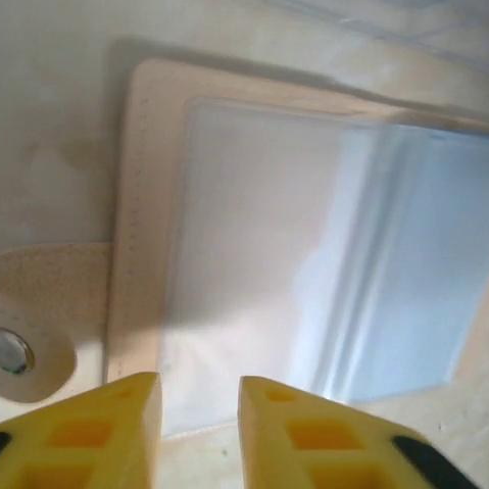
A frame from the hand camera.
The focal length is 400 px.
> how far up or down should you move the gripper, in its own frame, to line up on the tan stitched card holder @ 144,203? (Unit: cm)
Up 4.0 cm
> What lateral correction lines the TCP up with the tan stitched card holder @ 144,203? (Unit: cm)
Left 1.3 cm
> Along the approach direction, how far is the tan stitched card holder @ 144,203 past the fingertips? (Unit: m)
0.019 m
